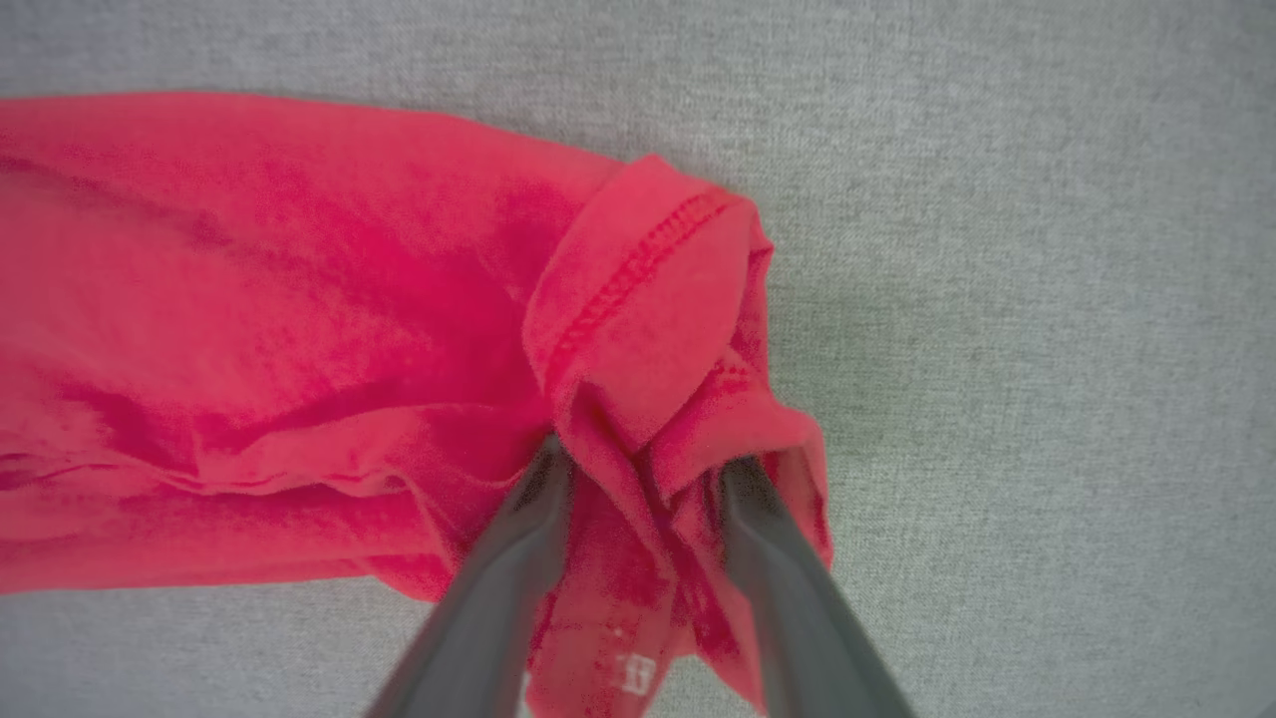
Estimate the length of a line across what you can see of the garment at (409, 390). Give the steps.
True size ≈ 12.7 cm
Edge pixels: (390, 584), (437, 115)
Apparent size = √((437 - 390)² + (584 - 115)²) = 471 px
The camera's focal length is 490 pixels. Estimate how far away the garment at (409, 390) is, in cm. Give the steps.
Distance from the camera = focal length × true size / apparent size = 490 × 12.7 / 471 = 13.2 cm
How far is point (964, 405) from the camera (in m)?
0.13
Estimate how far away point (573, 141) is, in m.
0.12
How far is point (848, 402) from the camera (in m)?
0.13
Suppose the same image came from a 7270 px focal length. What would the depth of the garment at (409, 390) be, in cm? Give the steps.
Distance from the camera = focal length × true size / apparent size = 7270 × 12.7 / 471 = 196.0 cm
